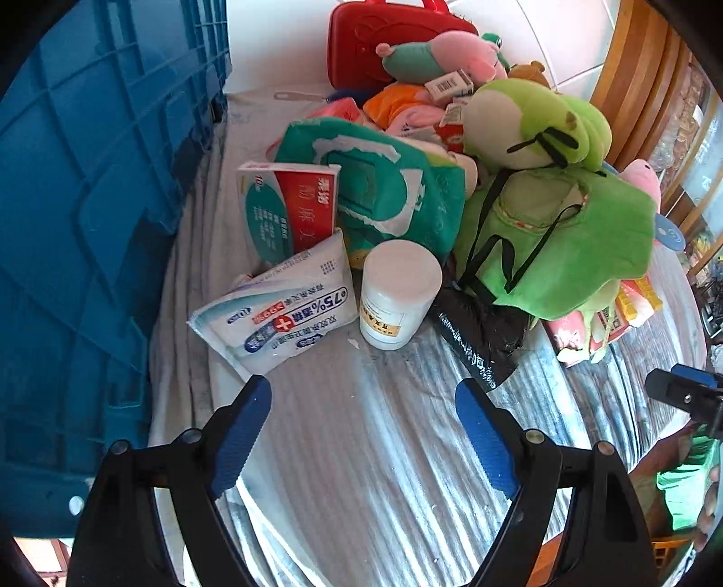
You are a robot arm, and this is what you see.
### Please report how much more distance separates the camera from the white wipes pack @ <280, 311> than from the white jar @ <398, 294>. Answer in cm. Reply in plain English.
Roughly 2.8 cm.

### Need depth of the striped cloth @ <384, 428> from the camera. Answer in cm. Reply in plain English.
It's roughly 17.1 cm from the lens.

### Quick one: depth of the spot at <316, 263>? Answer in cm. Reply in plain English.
17.2 cm or so.

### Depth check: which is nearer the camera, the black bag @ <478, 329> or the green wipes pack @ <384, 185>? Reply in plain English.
The green wipes pack.

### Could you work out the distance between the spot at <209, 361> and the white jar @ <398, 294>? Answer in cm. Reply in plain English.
Just about 14.3 cm.

